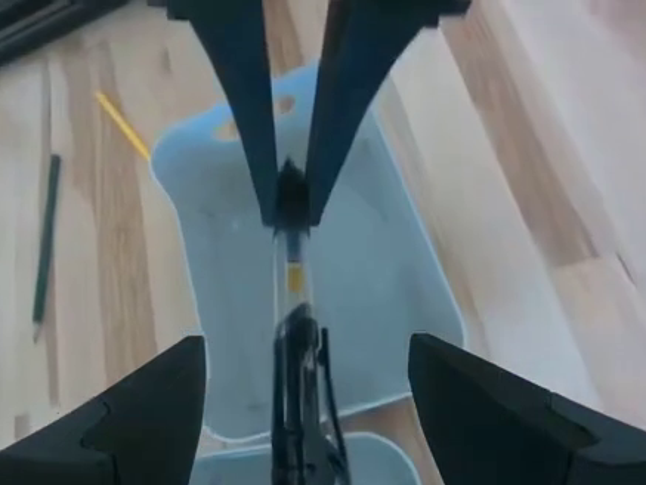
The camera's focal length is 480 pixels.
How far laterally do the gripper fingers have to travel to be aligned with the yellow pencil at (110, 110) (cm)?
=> Left by 15.2 cm
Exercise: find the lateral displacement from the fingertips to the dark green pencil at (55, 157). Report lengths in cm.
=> Left by 20.6 cm
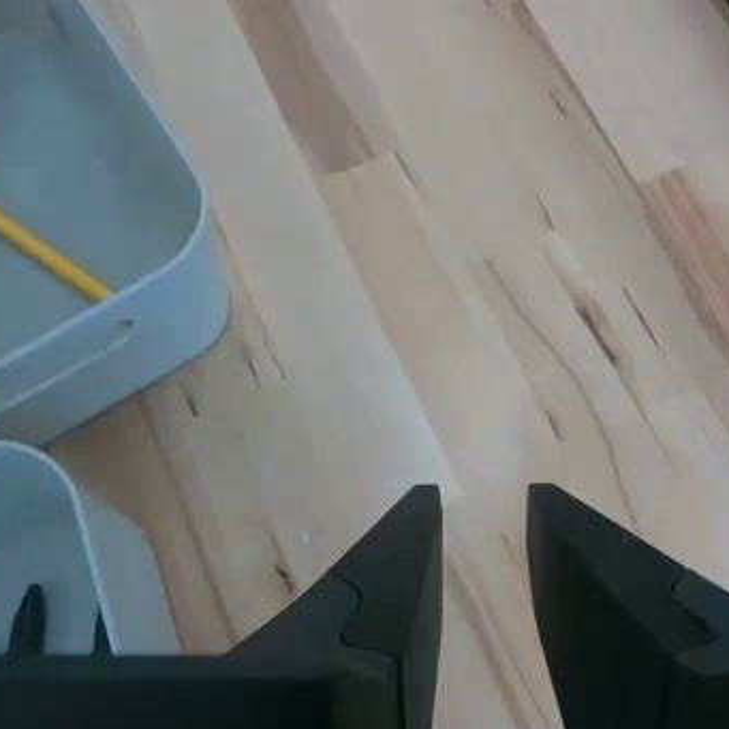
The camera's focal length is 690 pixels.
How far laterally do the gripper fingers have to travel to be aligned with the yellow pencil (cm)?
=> Left by 16.2 cm
